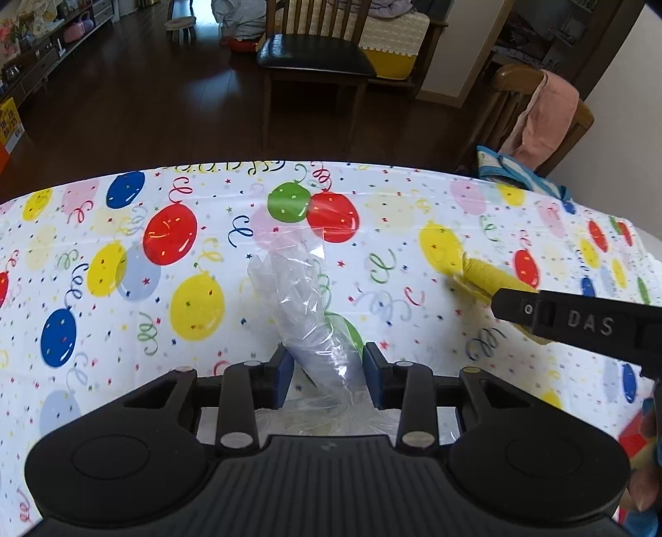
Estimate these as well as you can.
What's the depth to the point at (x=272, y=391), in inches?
3.7
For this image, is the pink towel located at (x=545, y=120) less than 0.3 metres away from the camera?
no
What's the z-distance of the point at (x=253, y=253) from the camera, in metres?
0.209
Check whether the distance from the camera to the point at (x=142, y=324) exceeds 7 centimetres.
yes
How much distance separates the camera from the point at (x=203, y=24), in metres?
1.873
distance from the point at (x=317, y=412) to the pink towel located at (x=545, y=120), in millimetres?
896
